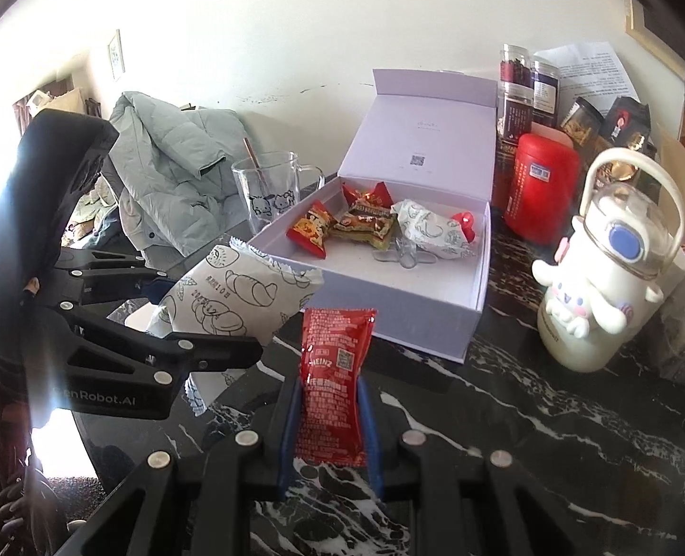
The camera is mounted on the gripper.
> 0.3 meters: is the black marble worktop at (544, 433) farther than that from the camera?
No.
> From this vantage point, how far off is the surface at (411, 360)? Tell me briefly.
Maybe 0.234 meters.
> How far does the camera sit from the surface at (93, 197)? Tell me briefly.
That's 1.403 meters.
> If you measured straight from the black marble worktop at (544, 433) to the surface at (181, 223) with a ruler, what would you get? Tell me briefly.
Roughly 0.860 meters in a straight line.
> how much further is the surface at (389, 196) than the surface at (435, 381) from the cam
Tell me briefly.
Roughly 0.173 meters farther from the camera.
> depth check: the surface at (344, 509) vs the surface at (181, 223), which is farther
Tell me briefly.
The surface at (181, 223) is more distant.
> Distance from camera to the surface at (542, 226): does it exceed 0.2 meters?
Yes.
